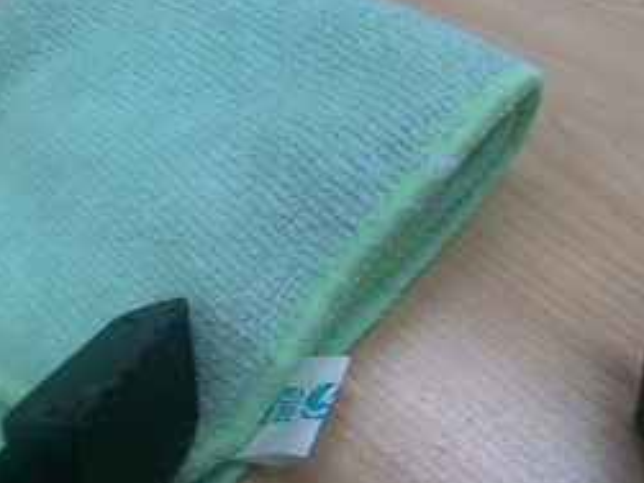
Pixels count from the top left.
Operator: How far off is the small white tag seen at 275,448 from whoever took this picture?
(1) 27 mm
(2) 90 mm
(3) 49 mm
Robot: (2) 90 mm
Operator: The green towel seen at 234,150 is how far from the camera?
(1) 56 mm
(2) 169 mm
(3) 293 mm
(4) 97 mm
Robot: (4) 97 mm
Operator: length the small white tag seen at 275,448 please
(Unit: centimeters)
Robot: 2.0 cm
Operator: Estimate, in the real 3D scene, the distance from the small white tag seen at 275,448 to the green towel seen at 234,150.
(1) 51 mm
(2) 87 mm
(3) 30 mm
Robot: (1) 51 mm
